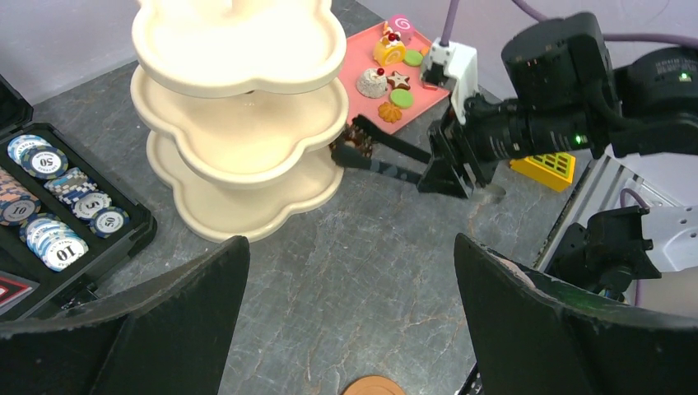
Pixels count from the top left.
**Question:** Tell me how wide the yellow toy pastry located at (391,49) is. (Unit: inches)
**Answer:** 2.4

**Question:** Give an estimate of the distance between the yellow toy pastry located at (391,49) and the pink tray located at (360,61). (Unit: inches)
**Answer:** 2.5

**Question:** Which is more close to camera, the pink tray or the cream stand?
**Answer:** cream stand

